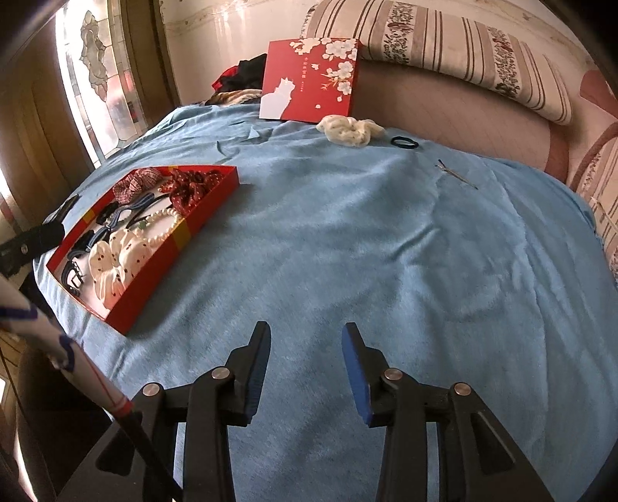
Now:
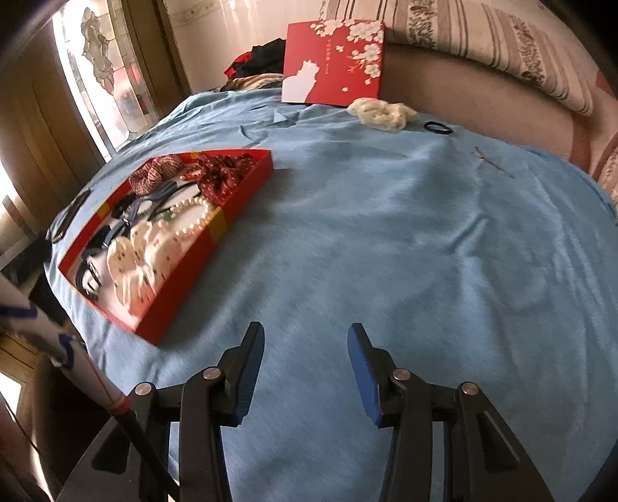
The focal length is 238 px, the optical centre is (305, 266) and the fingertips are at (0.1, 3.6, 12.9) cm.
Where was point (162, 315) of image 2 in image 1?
[130, 309]
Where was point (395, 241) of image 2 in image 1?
[337, 251]
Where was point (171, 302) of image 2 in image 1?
[138, 298]
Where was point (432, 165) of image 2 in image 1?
[387, 178]
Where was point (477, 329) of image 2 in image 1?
[411, 333]
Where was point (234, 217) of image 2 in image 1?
[197, 228]
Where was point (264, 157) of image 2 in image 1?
[229, 173]
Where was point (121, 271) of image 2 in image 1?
[100, 270]
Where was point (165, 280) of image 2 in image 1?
[133, 279]
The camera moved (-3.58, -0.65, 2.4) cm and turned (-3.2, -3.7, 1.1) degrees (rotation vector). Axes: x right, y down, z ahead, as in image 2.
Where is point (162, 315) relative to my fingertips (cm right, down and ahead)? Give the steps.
In image 1: (130, 309)
Lens distortion: too large to triangulate
Depth ≈ 15.8 cm
Right of the camera ≈ -11.2 cm
Down from the camera ≈ 3.8 cm
Offset = (right, down, depth) - fingertips = (-11.2, 3.8, 15.8) - (0.1, 3.6, 12.9) = (-11.3, 0.2, 2.9) cm
Between the fingers? no
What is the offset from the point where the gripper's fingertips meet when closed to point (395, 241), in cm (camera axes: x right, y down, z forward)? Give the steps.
In image 1: (337, 251)
Lens distortion: too large to triangulate
Depth ≈ 20.0 cm
Right of the camera ≈ 8.0 cm
Down from the camera ≈ -2.2 cm
Offset = (right, down, depth) - fingertips = (8.0, -2.2, 20.0) - (0.1, 3.6, 12.9) = (7.9, -5.8, 7.1) cm
Between the fingers? no
